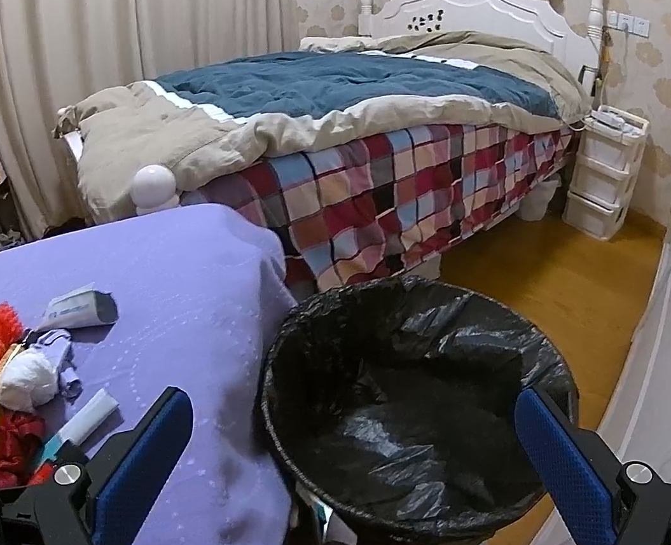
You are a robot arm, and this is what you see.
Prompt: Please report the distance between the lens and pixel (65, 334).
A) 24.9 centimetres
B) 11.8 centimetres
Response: A

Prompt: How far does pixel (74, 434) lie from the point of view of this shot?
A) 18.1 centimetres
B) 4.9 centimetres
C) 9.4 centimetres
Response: A

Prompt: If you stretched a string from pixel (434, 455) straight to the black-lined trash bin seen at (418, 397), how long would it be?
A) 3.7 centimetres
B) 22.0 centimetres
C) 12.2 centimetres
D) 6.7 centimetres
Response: D

